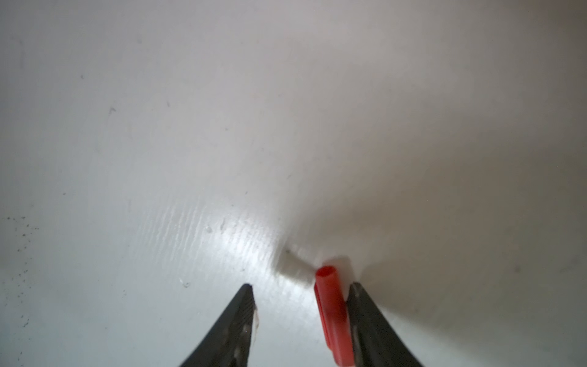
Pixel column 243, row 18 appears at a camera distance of 9.5 centimetres.
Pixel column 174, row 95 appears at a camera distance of 10.8 centimetres.
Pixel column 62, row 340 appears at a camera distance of 15.8 centimetres.
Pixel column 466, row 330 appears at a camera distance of 9.0 centimetres.
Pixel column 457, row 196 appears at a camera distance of 8.5 centimetres.
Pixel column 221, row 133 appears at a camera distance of 10.4 centimetres.
